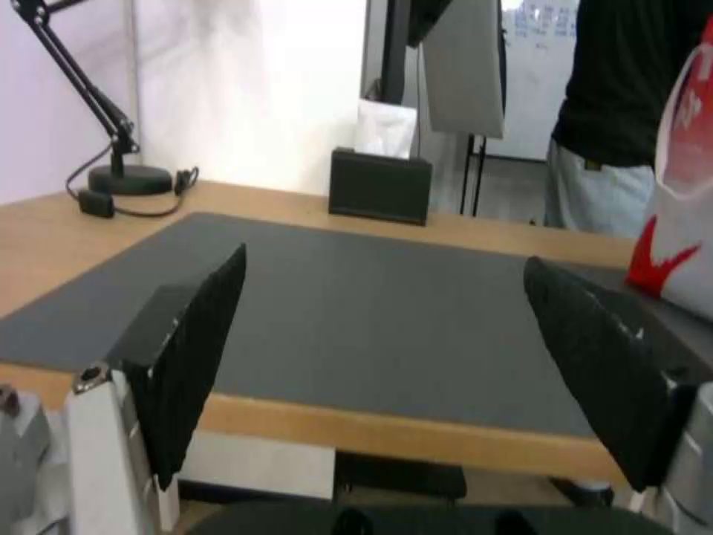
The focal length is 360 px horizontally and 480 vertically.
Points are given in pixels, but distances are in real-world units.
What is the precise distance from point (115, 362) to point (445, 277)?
0.452 metres

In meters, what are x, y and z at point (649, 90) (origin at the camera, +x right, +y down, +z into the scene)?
(0.931, -0.429, 1.133)

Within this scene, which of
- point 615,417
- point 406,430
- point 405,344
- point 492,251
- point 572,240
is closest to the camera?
point 615,417

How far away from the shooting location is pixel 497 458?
262mm

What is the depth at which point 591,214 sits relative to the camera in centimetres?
122.6

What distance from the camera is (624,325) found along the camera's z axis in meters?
0.088

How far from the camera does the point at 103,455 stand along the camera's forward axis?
6.5 centimetres

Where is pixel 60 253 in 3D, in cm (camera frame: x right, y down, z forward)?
(-33.2, -1.5, 40.3)

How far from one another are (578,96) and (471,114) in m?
0.737

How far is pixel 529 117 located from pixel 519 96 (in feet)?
0.448

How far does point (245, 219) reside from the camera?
0.606 m

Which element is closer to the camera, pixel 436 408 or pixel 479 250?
pixel 436 408

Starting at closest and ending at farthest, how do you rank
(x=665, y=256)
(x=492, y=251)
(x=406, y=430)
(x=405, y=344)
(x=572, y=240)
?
(x=406, y=430) → (x=405, y=344) → (x=665, y=256) → (x=492, y=251) → (x=572, y=240)

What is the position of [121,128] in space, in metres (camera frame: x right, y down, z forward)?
(-0.435, -0.198, 0.666)

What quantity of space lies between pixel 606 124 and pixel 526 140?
1.720m

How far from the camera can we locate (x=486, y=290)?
47.0 cm

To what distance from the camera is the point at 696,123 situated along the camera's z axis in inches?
16.23

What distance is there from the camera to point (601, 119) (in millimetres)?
1201

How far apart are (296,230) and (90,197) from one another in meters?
0.299

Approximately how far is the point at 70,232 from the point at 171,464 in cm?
49.6

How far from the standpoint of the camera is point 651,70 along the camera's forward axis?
112.4 cm

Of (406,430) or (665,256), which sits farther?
(665,256)

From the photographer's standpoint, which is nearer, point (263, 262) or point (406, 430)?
point (406, 430)
